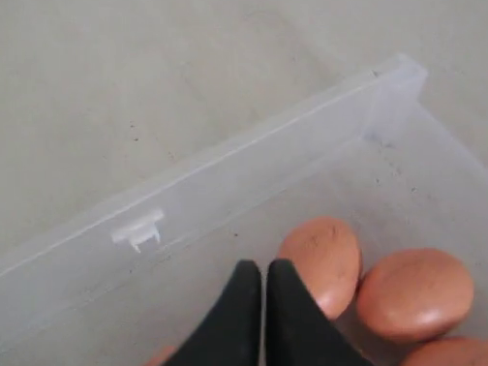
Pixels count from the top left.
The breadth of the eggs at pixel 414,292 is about 0.05 m.
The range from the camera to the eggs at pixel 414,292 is 0.23 m.
